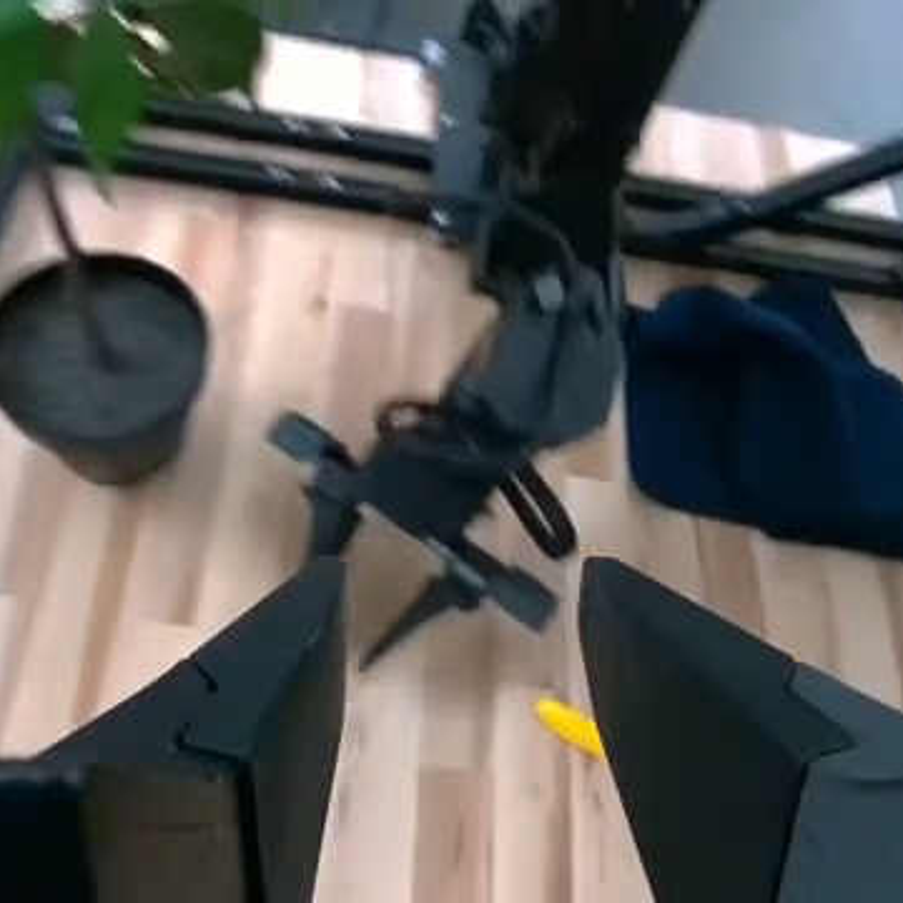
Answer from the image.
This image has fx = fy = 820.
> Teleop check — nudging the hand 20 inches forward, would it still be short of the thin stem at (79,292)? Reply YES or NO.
NO
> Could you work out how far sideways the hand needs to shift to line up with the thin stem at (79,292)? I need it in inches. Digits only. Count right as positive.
-6.8
